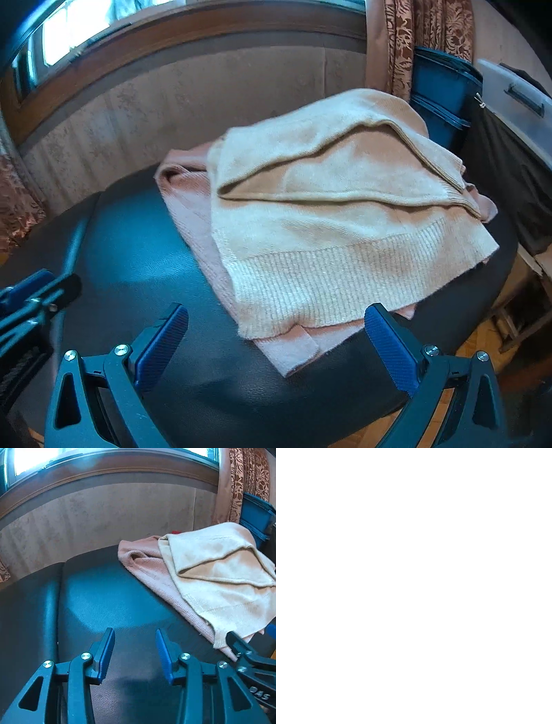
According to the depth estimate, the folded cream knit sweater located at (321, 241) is 203 mm from the camera.
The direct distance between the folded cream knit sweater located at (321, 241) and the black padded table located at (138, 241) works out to 250 mm.
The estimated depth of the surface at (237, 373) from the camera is 152 mm.
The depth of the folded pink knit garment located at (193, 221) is 261 mm.
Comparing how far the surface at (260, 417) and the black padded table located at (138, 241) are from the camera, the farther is the black padded table located at (138, 241).
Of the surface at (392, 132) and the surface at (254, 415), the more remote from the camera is the surface at (392, 132).
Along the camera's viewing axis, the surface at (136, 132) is 512 mm out.
